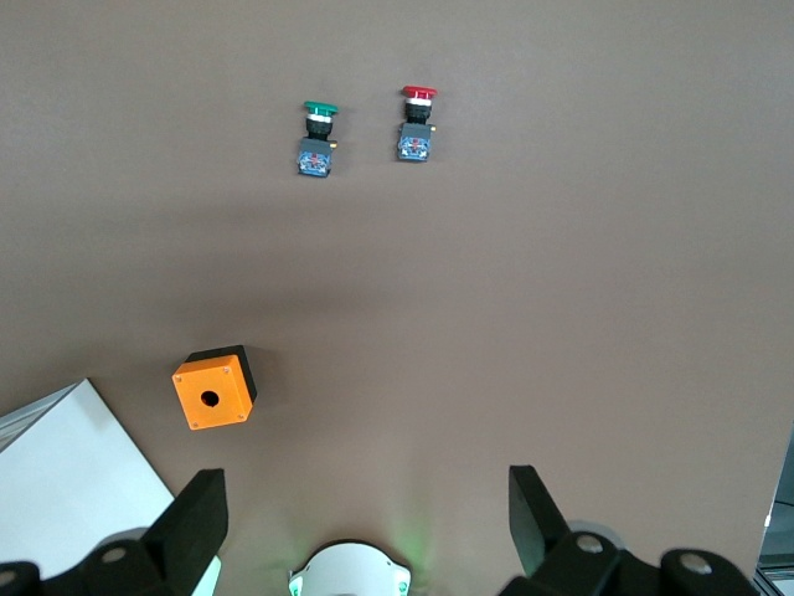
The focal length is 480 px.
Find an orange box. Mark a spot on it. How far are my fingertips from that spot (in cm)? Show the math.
Where the fingertips would meet: pixel (368, 474), depth ≈ 16.4 cm
Orange box: pixel (214, 384), depth ≈ 57.4 cm
Ahead = object depth - fingertip depth = 57.4 - 16.4 = 41.0 cm
Right of the fingertips ≈ -21.2 cm
Down from the fingertips ≈ 4.1 cm
Total distance = √(ahead² + right² + down²) = √(41.0² + (-21.2)² + 4.1²) = 46.3 cm
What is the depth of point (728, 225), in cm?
61.3
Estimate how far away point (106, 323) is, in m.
0.609
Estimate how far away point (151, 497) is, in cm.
64.9
